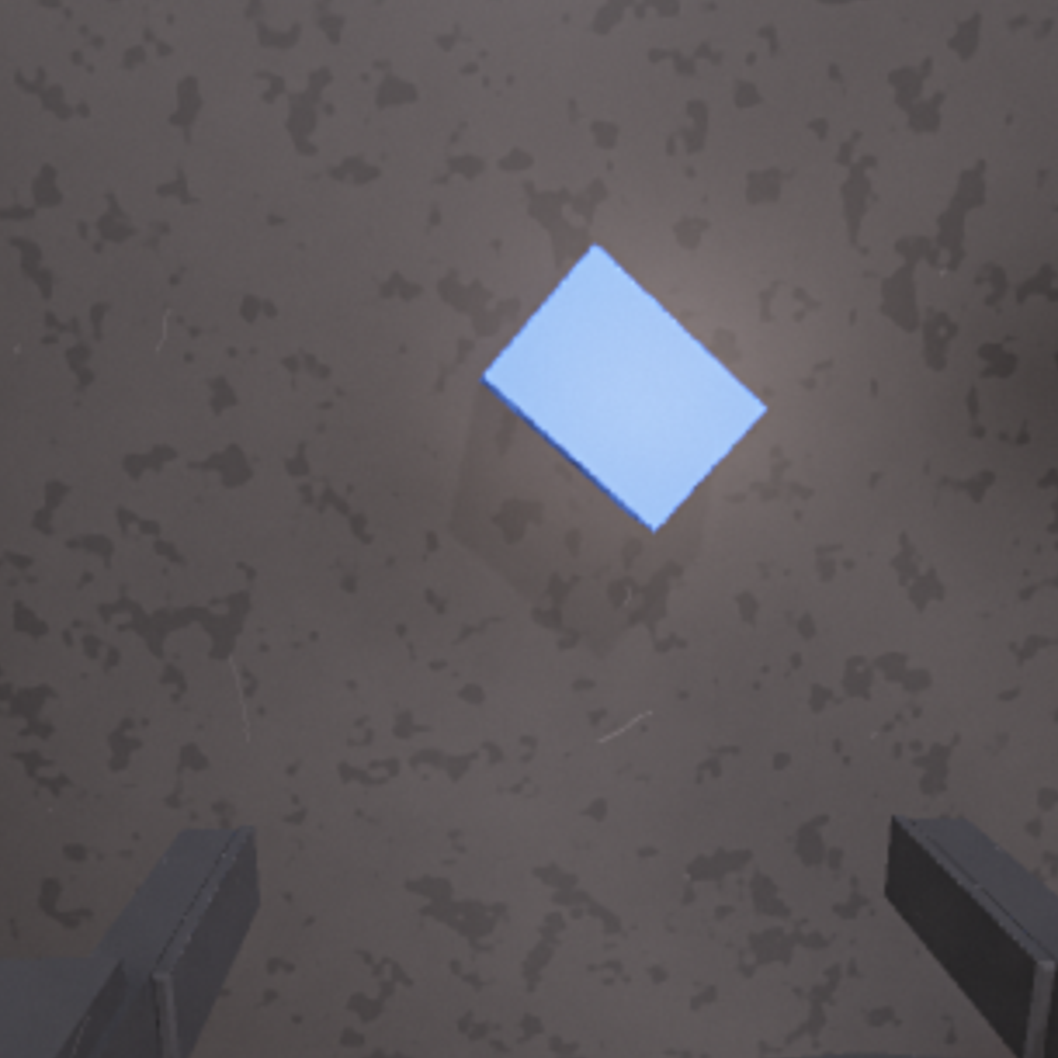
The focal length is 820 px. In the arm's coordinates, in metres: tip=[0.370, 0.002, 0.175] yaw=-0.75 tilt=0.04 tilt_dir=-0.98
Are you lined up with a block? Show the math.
Block: pixel (622, 390)
Going straight down, the gripper lands at: (514, 632)
Gap right in the picture ≈ 0.022 m
Gap up in the picture ≈ 0.061 m
Picture right, in the arm's axes = (cos(yaw), sin(yaw)) = (cos(-0.75), sin(-0.75)) = (0.732, -0.682)
Picture up, in the arm's axes = (-sin(yaw), cos(yaw)) = (0.682, 0.732)
Move = gap right × picture right + gap up × picture up = 0.022 × (0.732, -0.682) + 0.061 × (0.682, 0.732) = (0.058, 0.030) m
Target = tip + move = (0.370, 0.002) + (0.058, 0.030) = (0.428, 0.032) m
Distance to move = √(0.058² + 0.030²) = 0.065 m
Lined up (within 0.02 m)? 0.065 ≥ 0.02, so no
